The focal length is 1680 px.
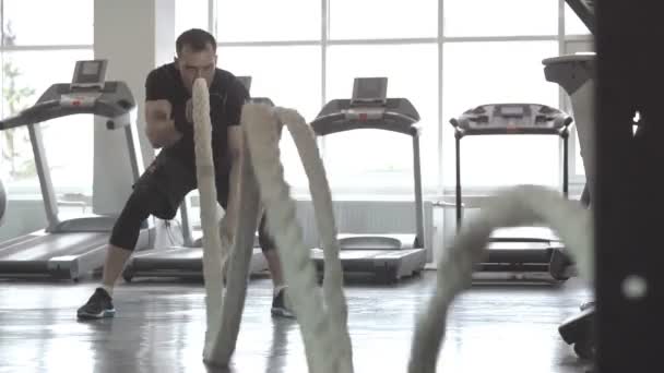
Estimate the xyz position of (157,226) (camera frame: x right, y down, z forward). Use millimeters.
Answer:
(-1391, 318, 13419)

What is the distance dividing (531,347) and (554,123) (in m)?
5.65

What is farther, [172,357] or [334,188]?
[334,188]

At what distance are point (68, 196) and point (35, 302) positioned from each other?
7.96m

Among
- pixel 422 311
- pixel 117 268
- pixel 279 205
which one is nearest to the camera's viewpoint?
pixel 422 311

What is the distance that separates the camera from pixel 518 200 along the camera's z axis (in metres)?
1.24

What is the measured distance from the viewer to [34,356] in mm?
5366

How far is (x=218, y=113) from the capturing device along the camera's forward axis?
6.73 m

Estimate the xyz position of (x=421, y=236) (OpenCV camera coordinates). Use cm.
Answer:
(66, 37, 1244)

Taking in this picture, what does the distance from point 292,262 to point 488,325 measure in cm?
482

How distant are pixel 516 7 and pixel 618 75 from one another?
16246 millimetres

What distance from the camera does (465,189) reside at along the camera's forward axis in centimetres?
1629

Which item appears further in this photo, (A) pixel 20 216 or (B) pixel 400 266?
(A) pixel 20 216

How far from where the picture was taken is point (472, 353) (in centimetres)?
548

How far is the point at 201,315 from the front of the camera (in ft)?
24.7

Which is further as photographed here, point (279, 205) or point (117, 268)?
point (117, 268)

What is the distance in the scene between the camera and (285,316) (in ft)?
23.4

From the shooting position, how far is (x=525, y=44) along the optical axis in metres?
16.5

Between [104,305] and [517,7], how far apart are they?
10257 millimetres

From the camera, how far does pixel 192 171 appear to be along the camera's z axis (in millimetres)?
6839

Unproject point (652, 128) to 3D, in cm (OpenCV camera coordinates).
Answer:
(12, -2, 64)

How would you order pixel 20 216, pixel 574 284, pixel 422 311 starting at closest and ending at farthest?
pixel 422 311
pixel 574 284
pixel 20 216

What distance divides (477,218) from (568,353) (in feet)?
14.1
